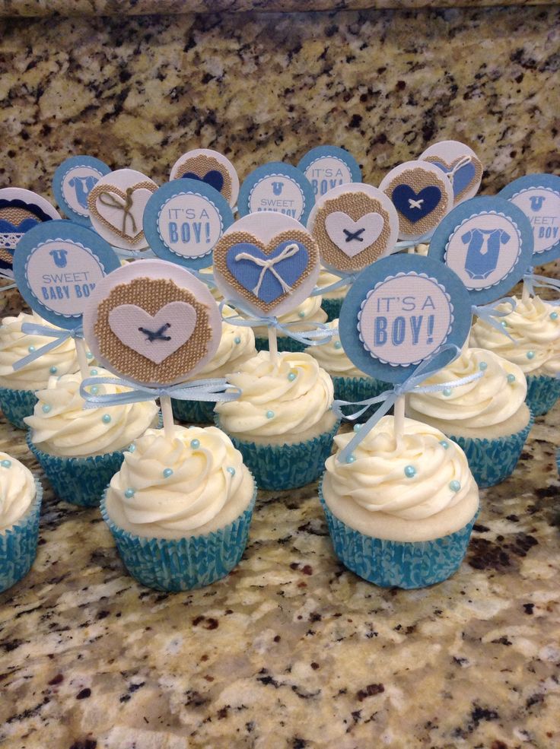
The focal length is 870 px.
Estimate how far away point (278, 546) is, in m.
0.421
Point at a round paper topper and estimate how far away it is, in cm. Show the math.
Location: (152, 323)
Opposite edges: (85, 311), (219, 337)
Size in pixels = sqrt((219 - 85)^2 + (337 - 311)^2) = 136 px
True size: about 5.7 cm
Distance = focal length * true size / size in pixels = 870 * 5.7 / 136 = 36.5 cm
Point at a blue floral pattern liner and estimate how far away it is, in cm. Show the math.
Location: (398, 554)
Opposite edges: (332, 544), (460, 563)
Size in pixels = sqrt((460 - 332)^2 + (563 - 544)^2) = 129 px
True size: about 5.7 cm
Distance = focal length * true size / size in pixels = 870 * 5.7 / 129 = 38.4 cm
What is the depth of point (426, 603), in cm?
38.4
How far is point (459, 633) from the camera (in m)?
0.366
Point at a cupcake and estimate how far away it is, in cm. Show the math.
Location: (400, 506)
Opposite edges: (386, 416), (412, 586)
Size in pixels = sqrt((412 - 386)^2 + (586 - 416)^2) = 172 px
True size: about 7.6 cm
Distance = focal length * true size / size in pixels = 870 * 7.6 / 172 = 38.4 cm
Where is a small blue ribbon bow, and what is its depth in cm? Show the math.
Location: (396, 394)
Opposite edges: (337, 456), (459, 353)
Size in pixels = sqrt((459 - 337)^2 + (456 - 353)^2) = 160 px
True size: about 7.1 cm
Distance = focal length * true size / size in pixels = 870 * 7.1 / 160 = 38.6 cm
